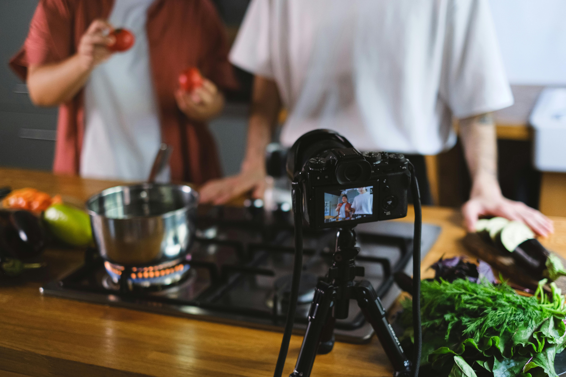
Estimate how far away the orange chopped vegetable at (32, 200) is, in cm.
107.1
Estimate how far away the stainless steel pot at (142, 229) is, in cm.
77.6
